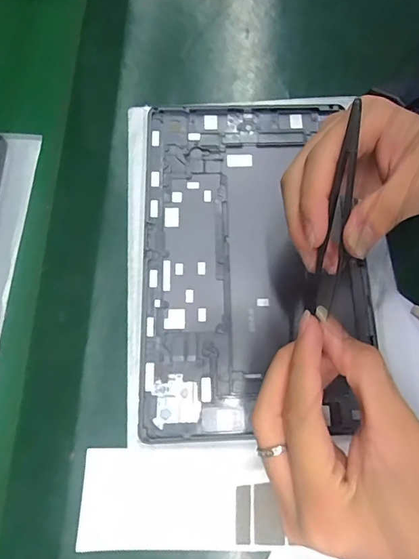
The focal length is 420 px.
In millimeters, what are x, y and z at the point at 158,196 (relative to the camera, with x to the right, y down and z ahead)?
(-40, -67, 332)

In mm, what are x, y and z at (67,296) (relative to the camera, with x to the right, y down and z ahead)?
(-102, 10, 316)

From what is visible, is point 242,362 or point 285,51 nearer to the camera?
point 242,362

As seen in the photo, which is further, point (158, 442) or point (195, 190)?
point (195, 190)

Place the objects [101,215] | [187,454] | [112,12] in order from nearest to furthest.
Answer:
[187,454], [101,215], [112,12]

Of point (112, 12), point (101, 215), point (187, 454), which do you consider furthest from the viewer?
point (112, 12)

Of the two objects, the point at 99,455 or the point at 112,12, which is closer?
the point at 99,455

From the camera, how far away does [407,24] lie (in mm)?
345

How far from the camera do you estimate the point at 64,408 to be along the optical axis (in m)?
0.299

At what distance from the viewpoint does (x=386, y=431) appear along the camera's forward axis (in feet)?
0.678

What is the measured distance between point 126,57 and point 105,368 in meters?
0.258

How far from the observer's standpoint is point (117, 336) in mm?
313

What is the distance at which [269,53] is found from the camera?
0.352m

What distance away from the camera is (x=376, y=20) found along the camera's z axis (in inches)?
13.72

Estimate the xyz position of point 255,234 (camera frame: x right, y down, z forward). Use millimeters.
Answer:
(36, -36, 324)

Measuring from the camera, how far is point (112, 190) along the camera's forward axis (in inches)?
13.09

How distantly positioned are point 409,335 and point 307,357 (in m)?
0.129

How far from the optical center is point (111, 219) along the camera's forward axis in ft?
1.077

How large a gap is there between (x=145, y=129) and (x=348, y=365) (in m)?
0.242

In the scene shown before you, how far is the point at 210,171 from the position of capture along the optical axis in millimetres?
335

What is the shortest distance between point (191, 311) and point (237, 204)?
0.294ft

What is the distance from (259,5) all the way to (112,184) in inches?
8.60

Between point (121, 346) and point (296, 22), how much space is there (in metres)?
0.313
